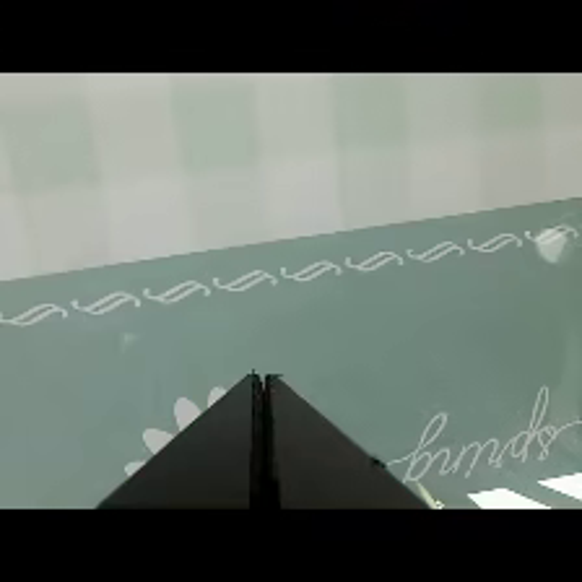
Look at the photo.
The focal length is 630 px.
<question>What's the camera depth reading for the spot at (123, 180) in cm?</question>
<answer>29.6 centimetres</answer>
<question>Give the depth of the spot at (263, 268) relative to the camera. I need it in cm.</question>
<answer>31.6 centimetres</answer>
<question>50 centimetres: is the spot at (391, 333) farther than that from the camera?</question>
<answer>no</answer>
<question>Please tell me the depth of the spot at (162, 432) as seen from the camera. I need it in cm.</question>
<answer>31.7 centimetres</answer>
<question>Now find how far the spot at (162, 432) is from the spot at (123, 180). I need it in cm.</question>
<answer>12.7 centimetres</answer>
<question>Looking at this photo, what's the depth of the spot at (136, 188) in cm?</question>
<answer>29.8 centimetres</answer>
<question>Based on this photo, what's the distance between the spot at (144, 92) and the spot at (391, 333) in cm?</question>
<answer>17.4 centimetres</answer>
